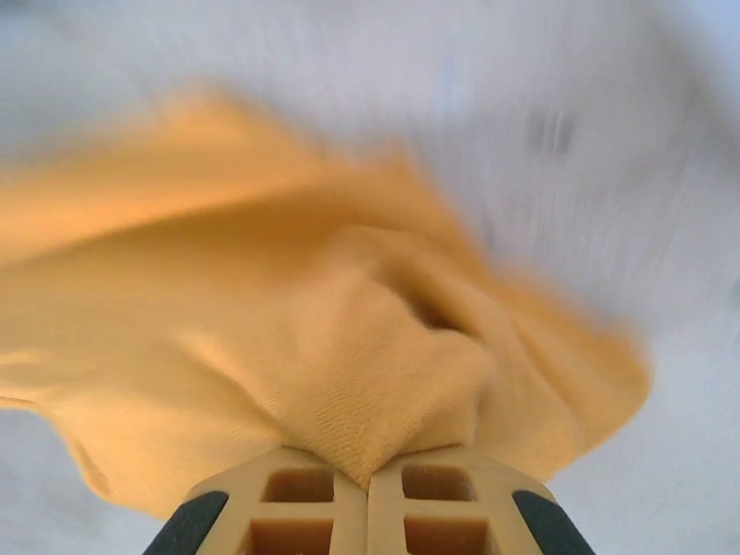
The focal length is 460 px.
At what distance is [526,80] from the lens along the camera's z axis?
0.999ft

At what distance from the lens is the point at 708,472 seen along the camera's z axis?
23.5cm

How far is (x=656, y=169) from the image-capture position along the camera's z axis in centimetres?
26.9

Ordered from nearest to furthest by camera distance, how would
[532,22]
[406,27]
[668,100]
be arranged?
[668,100] → [532,22] → [406,27]

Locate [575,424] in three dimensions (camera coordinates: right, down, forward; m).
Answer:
(0.113, 0.082, 0.246)

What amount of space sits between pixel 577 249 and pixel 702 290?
0.068 meters

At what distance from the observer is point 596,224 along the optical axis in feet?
0.899

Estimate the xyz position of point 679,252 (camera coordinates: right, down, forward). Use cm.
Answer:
(17.8, -1.3, 25.7)

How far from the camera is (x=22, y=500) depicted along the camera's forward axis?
14.81 inches

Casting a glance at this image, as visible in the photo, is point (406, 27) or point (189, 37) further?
point (189, 37)

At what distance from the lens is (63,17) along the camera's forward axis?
48.2 cm

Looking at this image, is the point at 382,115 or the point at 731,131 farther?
the point at 382,115

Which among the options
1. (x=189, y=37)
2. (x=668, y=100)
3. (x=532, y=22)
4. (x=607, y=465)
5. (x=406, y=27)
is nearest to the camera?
(x=607, y=465)

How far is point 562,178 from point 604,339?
0.102 meters

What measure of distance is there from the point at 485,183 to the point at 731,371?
0.564 feet

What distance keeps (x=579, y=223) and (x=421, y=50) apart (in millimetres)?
172

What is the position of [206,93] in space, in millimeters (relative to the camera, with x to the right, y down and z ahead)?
(-140, -158, 394)

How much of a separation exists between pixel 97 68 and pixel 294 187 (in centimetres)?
29.3

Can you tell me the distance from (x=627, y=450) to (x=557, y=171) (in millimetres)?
168

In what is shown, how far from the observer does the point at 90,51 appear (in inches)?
18.01

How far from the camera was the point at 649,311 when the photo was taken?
0.842ft

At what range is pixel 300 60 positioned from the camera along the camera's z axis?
369 mm

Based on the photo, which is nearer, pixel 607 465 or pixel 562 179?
pixel 607 465
